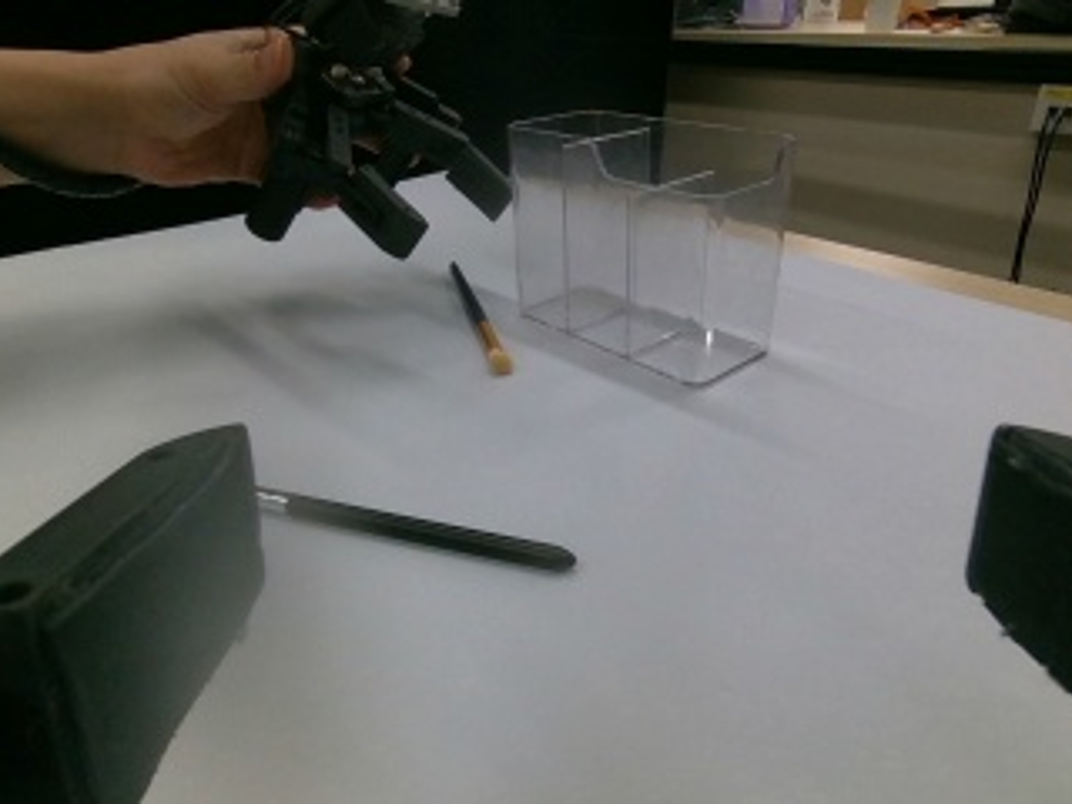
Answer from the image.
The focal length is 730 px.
Find the depth of the organizer located at column 651, row 192. (Unit: cm) Reply in plain English.
The distance from the camera to the organizer located at column 651, row 192 is 30.0 cm.
Find the true width of the organizer located at column 651, row 192. (Unit: cm) Reply in plain English.
The width across the organizer located at column 651, row 192 works out to 13.1 cm.
